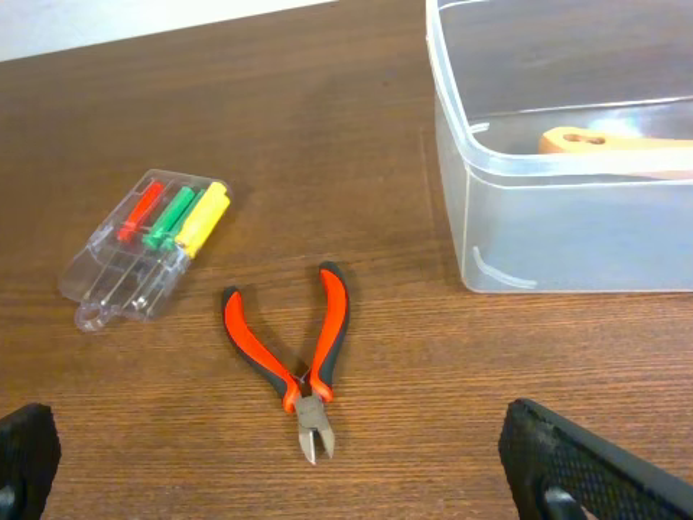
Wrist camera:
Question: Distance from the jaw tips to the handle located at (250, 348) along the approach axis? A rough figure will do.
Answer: 13cm.

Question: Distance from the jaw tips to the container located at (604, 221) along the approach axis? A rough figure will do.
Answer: 10cm.

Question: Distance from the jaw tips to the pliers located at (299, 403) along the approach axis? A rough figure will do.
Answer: 10cm.

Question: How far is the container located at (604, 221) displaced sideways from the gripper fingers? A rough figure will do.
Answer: Right by 13cm.

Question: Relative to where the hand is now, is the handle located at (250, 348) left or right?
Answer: Left.

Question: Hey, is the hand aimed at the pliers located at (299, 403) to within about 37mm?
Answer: Nope.

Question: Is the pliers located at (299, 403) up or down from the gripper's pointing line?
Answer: Down.

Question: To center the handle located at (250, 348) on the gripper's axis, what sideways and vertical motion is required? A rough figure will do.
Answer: Left by 2cm; down by 7cm.

